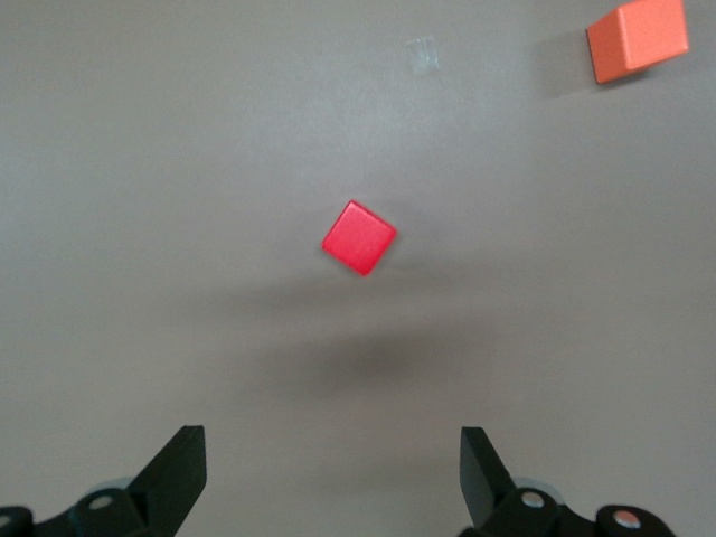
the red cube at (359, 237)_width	1.9 inches
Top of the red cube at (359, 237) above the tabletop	1.9 inches
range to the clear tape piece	15.2 inches
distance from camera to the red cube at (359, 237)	14.5 inches
